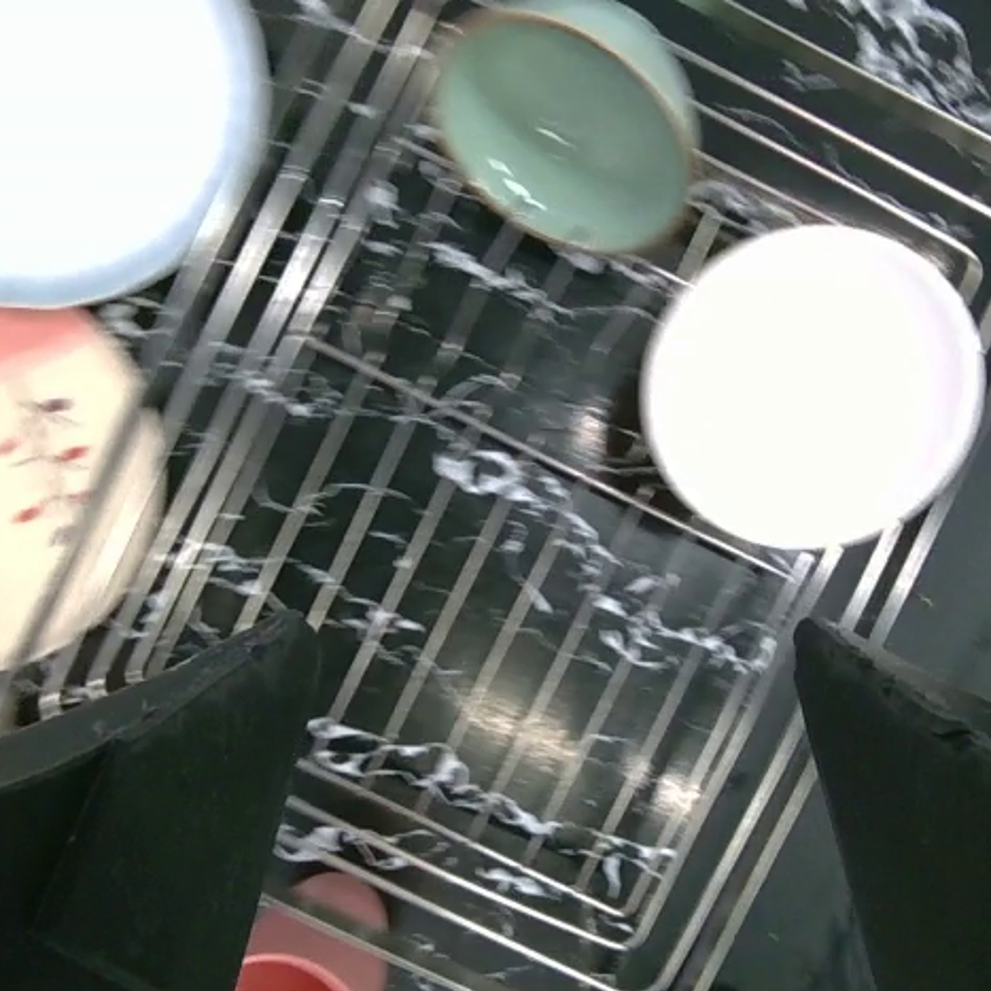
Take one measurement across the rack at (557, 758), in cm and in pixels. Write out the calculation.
Actual span ≈ 37.9 cm
Edges: (167, 288), (809, 612)
Apparent span = √((809 − 167)² + (612 − 288)²) = 719 px
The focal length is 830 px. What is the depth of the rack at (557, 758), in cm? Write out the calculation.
Distance from the camera = focal length × actual span / apparent span = 830 × 37.9 / 719 = 43.8 cm
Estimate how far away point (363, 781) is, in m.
0.440
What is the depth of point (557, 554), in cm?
43.9
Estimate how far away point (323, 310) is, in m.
0.432
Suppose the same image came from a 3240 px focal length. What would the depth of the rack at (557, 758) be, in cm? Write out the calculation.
Distance from the camera = focal length × actual span / apparent span = 3240 × 37.9 / 719 = 170.8 cm
